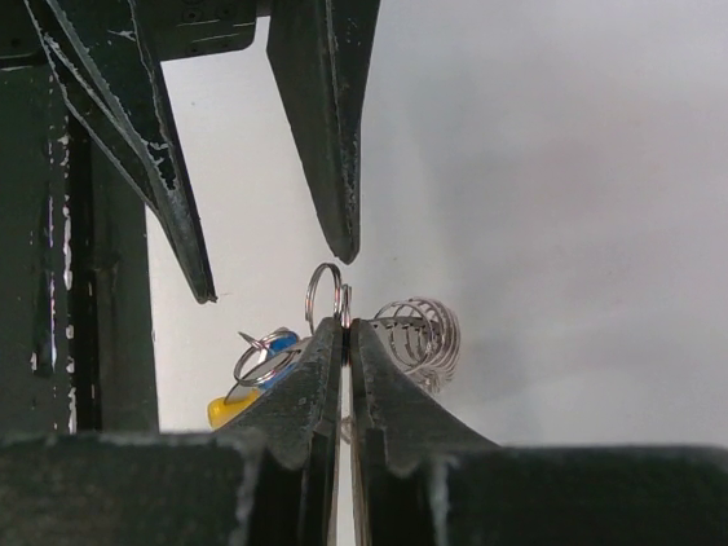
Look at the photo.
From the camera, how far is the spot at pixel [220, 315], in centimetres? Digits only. 30
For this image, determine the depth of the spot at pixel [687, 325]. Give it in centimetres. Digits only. 32
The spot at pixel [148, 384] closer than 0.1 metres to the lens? no
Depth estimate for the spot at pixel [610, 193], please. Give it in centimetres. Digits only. 33
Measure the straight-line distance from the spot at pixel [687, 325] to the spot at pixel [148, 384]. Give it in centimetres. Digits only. 30
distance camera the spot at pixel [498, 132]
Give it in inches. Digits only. 13
